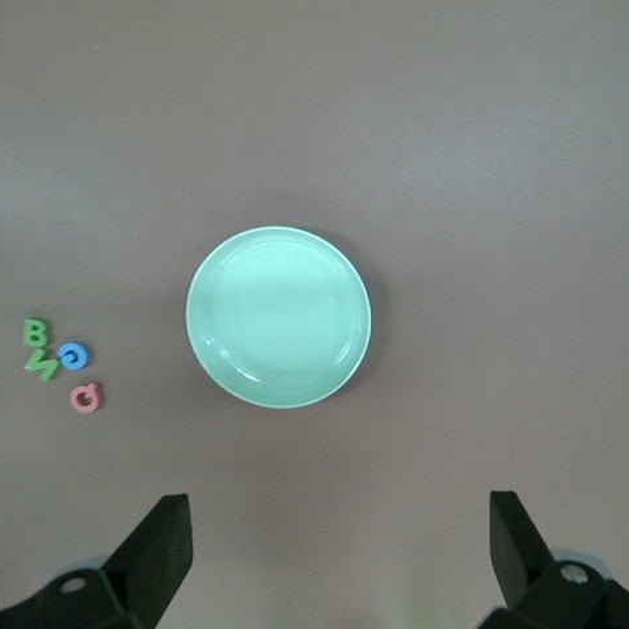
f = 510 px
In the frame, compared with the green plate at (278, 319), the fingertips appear lower.
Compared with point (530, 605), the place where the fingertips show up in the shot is higher.
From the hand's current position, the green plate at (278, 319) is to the left.
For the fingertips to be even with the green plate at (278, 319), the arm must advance 40.4cm.
